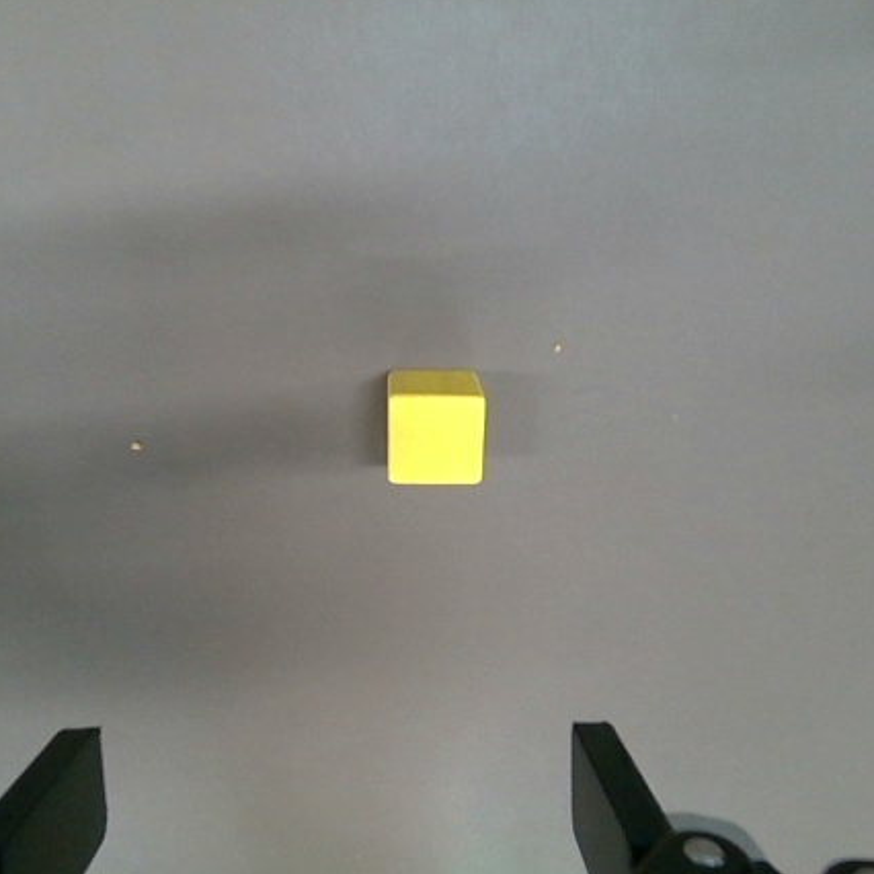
<question>lateral delta fingertips to the block
I need it in millimeters.</question>
<answer>Probably 36 millimetres right.</answer>
<question>remaining gripper advance to the block? I need it in millimeters.</question>
<answer>I'd say 254 millimetres.</answer>
